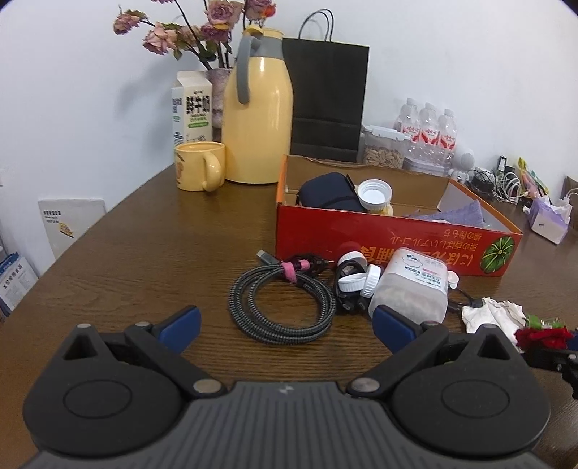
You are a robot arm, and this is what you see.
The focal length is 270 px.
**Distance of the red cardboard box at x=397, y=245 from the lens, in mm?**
268mm

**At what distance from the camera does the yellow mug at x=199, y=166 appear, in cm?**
43.7cm

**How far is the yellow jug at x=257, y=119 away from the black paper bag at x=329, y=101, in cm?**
21.3cm

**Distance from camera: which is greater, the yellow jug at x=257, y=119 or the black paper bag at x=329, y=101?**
The black paper bag

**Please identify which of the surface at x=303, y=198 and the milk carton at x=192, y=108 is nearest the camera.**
The surface at x=303, y=198

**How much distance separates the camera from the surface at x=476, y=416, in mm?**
37mm

